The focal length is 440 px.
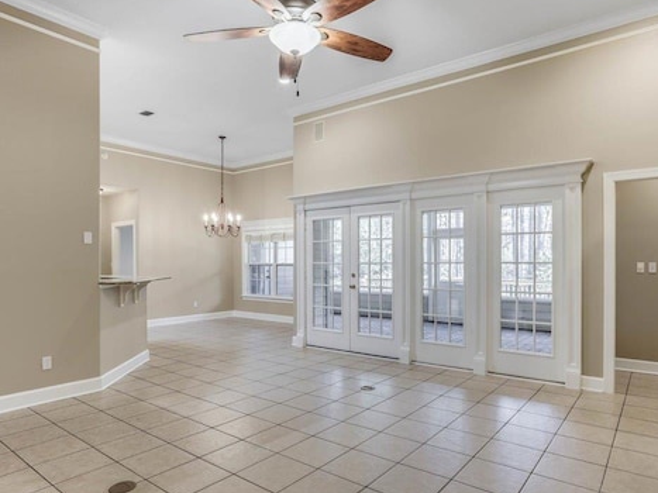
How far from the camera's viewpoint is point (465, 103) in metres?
5.07

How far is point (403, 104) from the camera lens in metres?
5.62

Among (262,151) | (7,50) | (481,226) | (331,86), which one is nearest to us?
(7,50)

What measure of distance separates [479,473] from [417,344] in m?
2.77

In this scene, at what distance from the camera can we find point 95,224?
4.52m

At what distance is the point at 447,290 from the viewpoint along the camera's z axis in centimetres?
514

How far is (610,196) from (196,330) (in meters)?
6.99

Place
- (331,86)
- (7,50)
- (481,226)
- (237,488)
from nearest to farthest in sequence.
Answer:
(237,488) → (7,50) → (481,226) → (331,86)

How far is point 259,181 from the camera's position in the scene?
980 centimetres

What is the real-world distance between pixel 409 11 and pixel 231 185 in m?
6.95

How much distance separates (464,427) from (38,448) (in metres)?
3.12

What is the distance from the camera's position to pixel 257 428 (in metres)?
3.41

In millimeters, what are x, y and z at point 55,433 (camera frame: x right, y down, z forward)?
(-2092, 1436, 3421)

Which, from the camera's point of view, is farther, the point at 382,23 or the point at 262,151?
the point at 262,151

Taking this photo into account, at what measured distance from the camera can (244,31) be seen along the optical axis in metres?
3.30

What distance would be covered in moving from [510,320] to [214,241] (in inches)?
277

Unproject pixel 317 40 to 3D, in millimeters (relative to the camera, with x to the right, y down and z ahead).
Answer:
(-74, -1470, 3156)

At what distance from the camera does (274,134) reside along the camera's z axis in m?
8.10

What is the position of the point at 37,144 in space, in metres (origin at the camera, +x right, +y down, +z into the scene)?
(-2.65, -0.93, 4.13)

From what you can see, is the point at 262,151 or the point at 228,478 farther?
the point at 262,151

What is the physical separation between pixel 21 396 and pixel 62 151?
7.45 ft

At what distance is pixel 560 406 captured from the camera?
378 centimetres

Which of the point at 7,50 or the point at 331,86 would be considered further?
the point at 331,86
